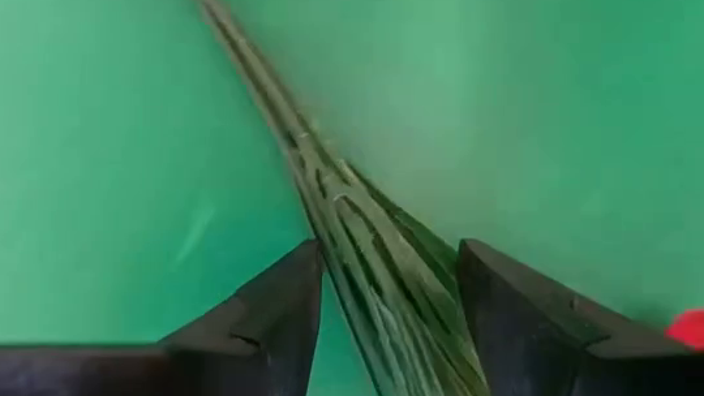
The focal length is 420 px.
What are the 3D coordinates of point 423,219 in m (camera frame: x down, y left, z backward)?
(0.006, -0.020, -0.118)

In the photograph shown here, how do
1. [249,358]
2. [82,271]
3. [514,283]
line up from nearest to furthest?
[249,358] → [514,283] → [82,271]

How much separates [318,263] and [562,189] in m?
0.076

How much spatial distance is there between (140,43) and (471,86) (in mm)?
90

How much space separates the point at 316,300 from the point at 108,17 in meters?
0.088

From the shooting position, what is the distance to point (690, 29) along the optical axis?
0.127 m

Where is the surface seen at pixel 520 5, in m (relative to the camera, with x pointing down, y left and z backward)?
(-0.056, -0.049, -0.122)

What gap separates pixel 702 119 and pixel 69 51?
0.181 metres

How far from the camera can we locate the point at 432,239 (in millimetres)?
118

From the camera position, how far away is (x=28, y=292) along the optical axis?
0.102 meters

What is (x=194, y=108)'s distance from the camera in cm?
10.9

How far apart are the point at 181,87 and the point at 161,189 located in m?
0.027

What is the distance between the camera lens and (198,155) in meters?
0.109

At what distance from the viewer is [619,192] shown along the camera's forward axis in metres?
0.125

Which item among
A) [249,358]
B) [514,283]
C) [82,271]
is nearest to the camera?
[249,358]

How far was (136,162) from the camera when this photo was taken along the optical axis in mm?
106

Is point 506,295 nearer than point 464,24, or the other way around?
point 506,295

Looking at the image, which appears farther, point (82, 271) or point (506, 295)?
point (82, 271)

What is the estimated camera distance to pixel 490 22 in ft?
0.397

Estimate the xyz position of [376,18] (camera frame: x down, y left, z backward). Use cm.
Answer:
(-5.0, -0.7, -11.7)

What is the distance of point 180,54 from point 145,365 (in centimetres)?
9.4

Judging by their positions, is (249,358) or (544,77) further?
(544,77)

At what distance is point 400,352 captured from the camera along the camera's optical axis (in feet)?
0.379
